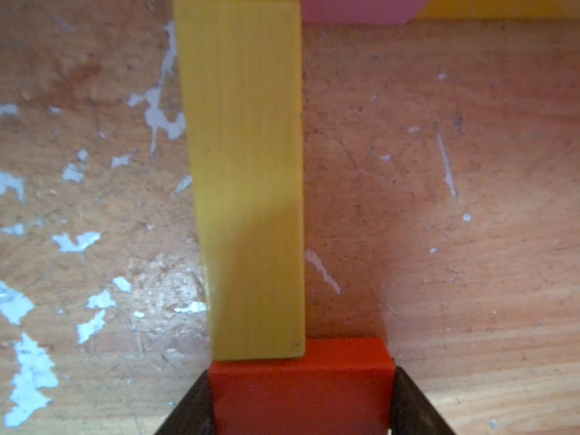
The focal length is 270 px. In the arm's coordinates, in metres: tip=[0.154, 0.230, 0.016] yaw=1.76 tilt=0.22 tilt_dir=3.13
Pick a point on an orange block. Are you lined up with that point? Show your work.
Orange block: pixel (317, 397)
Spot straight below the gripper: (306, 384)
Offset right in the picture ≈ 0.004 m
Offset up in the picture ≈ 0.004 m
Picture right, in the arm's axes = (cos(yaw), sin(yaw)) = (cos(1.76), sin(1.76)) = (-0.188, 0.982)
Picture up, in the arm's axes = (-sin(yaw), cos(yaw)) = (-0.982, -0.188)
Move = offset right × picture right + offset up × picture up = 0.004 × (-0.188, 0.982) + 0.004 × (-0.982, -0.188) = (-0.005, 0.003) m
Target = tip + move = (0.154, 0.230) + (-0.005, 0.003) = (0.149, 0.233) m
Distance to move = √((-0.005)² + 0.003²) = 0.006 m
Lined up (within 0.02 m)? 0.006 < 0.02, so yes
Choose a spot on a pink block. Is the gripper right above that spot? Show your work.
Pink block: pixel (352, 15)
Spot straight below the gripper: (306, 384)
Offset right in the picture ≈ 0.013 m
Offset up in the picture ≈ 0.110 m
Picture right, in the arm's axes = (cos(yaw), sin(yaw)) = (cos(1.76), sin(1.76)) = (-0.188, 0.982)
Picture up, in the arm's axes = (-sin(yaw), cos(yaw)) = (-0.982, -0.188)
Move = offset right × picture right + offset up × picture up = 0.013 × (-0.188, 0.982) + 0.110 × (-0.982, -0.188) = (-0.110, -0.008) m
Target = tip + move = (0.154, 0.230) + (-0.110, -0.008) = (0.044, 0.222) m
Distance to move = √((-0.110)² + (-0.008)²) = 0.110 m
Lined up (within 0.02 m)? 0.110 ≥ 0.02, so no
